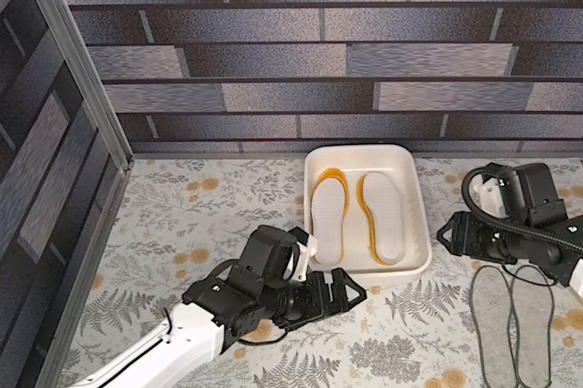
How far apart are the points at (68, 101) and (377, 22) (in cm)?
66.8
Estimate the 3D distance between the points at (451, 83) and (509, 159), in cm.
26.1
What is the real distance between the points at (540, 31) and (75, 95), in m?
0.995
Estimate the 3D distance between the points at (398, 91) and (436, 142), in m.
0.197
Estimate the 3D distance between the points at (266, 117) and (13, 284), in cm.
61.7
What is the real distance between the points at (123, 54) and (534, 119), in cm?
94.7
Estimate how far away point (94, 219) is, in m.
1.159
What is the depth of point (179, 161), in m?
1.217
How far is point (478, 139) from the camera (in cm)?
124.7
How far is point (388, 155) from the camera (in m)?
1.187
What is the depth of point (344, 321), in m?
0.953
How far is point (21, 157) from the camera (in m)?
0.877
